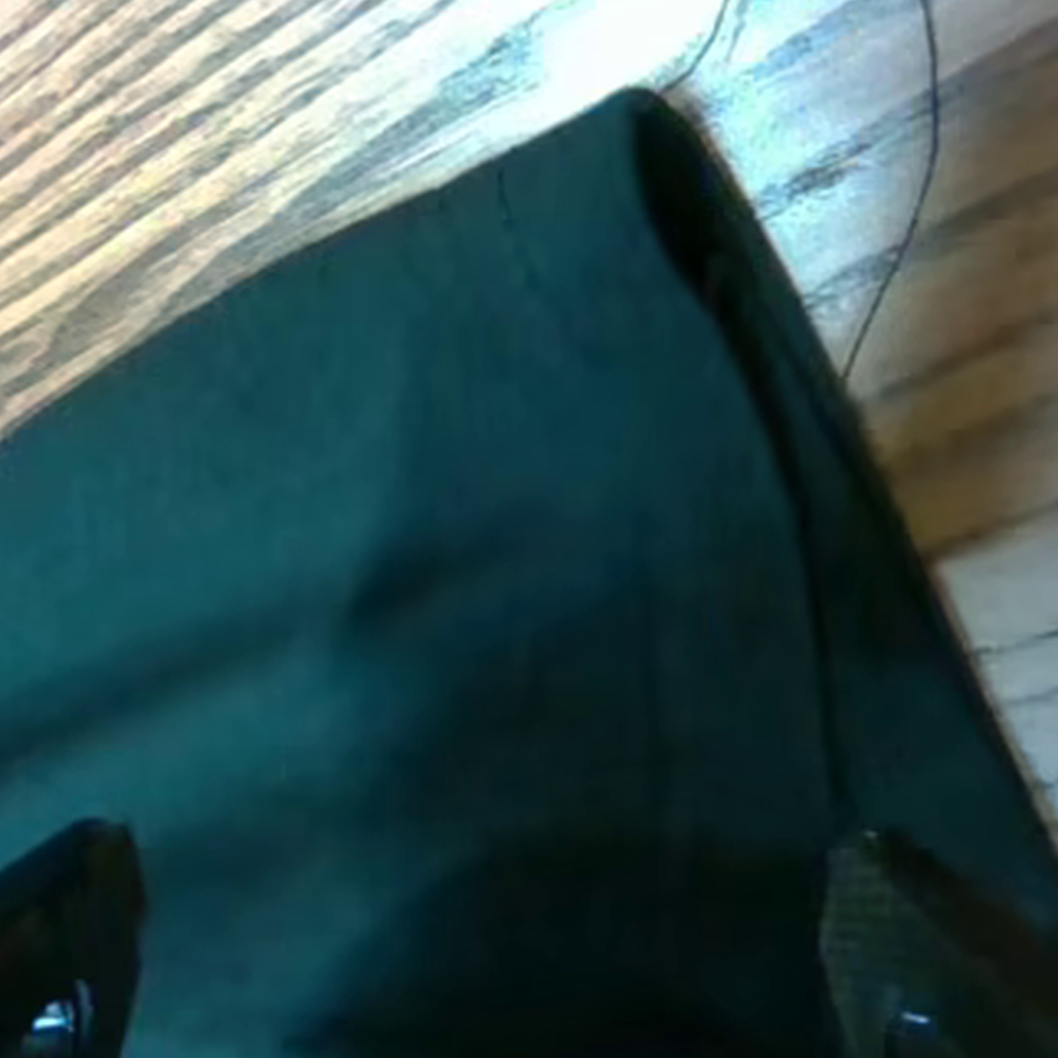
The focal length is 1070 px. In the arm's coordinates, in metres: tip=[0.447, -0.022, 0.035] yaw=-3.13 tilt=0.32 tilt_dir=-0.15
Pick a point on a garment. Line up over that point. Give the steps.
Garment: at (420, 597)
Where the gripper would land: (579, 671)
Gap right in the image ~ -0.021 m
Gap up in the image ~ 0.006 m
Image right, in the arm's axes = (cos(yaw), sin(yaw)) = (cos(-3.13), sin(-3.13)) = (-1.000, -0.012)
Image up, in the arm's axes = (-sin(yaw), cos(yaw)) = (0.012, -1.000)
Move = gap right * image right + gap up * image up = -0.021 * (-1.000, -0.012) + 0.006 * (0.012, -1.000) = (0.021, -0.006) m
Goal = tip + move = (0.447, -0.022) + (0.021, -0.006) = (0.468, -0.028) m
Length of the move = sqrt(0.021**2 + (-0.006)**2) = 0.022 m
Lined up already (within 0.02 m)? 0.022 >= 0.02, so no
